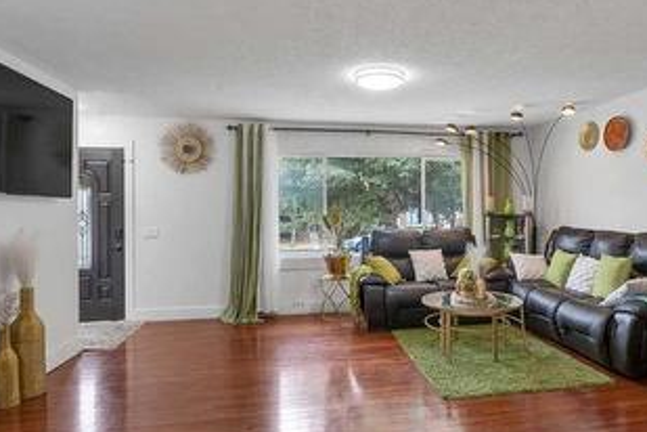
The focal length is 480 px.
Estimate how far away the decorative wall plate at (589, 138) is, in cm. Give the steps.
Opposite edges: (589, 120), (589, 151)
Actual size: about 33.4 cm
Size in pixels = 151 - 120 = 31 px
Depth = focal length * actual size / size in pixels = 480 * 33.4 / 31 = 517.2 cm
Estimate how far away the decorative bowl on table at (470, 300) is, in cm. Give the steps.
Opposite edges: (449, 299), (496, 300)
Actual size: about 38.6 cm
Size in pixels = sqrt((496 - 449)^2 + (300 - 299)^2) = 47 px
Depth = focal length * actual size / size in pixels = 480 * 38.6 / 47 = 394.2 cm
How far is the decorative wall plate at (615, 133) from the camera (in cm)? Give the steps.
Opposite edges: (617, 114), (617, 152)
Actual size: about 36.7 cm
Size in pixels = 152 - 114 = 38 px
Depth = focal length * actual size / size in pixels = 480 * 36.7 / 38 = 463.6 cm
